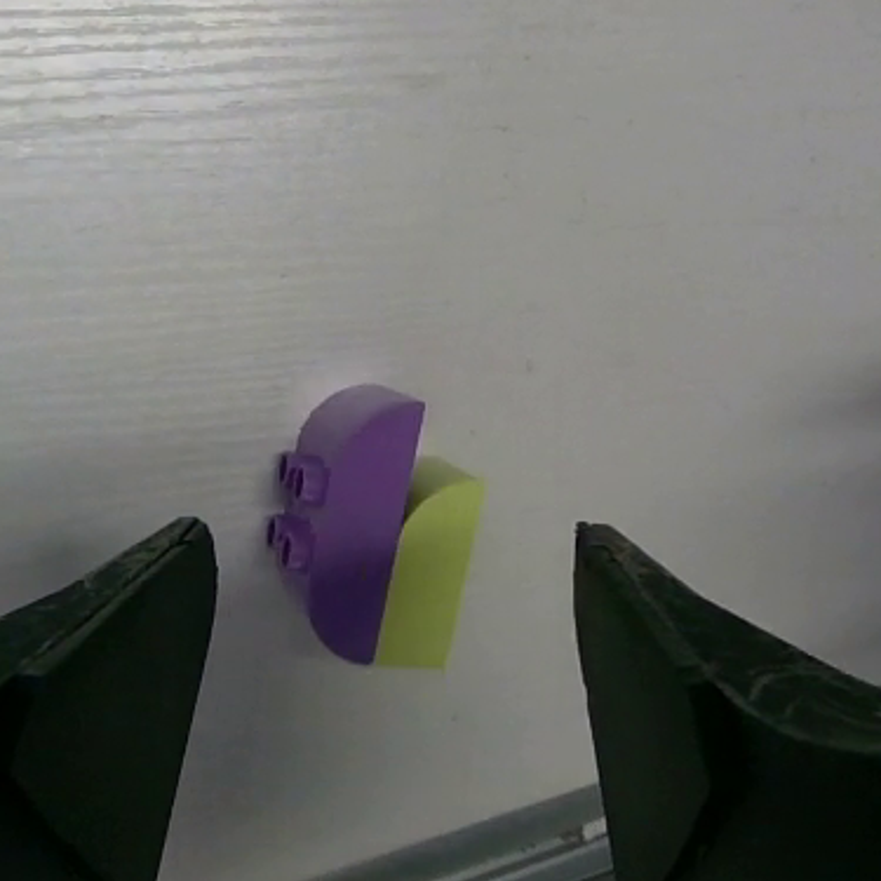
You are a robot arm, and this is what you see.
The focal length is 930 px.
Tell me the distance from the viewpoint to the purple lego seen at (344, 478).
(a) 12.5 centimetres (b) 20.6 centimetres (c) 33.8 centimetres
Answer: b
